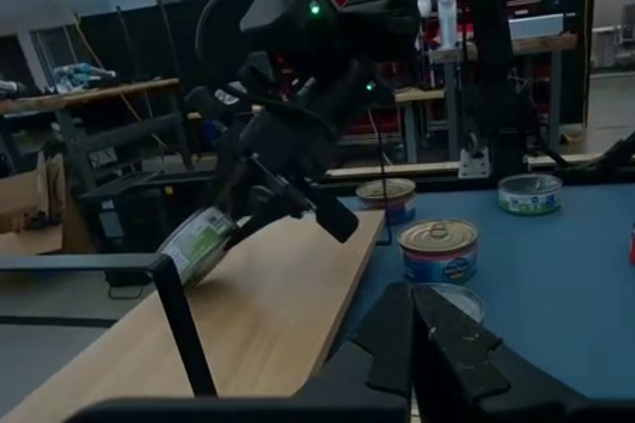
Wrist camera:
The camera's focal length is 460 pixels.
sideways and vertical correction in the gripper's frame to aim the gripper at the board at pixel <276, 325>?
8.7 cm left; 13.3 cm down

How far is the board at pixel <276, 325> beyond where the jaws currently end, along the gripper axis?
20.7 cm

